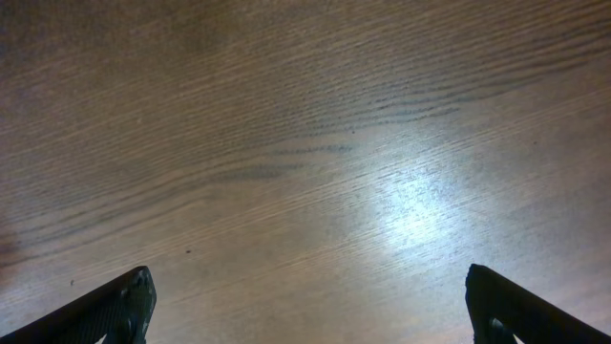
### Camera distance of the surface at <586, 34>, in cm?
The surface at <586, 34> sits about 20.0 cm away.

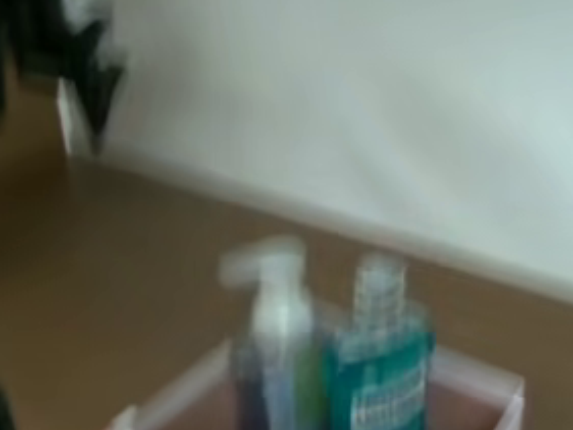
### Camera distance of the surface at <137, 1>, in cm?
The surface at <137, 1> sits about 92.8 cm away.

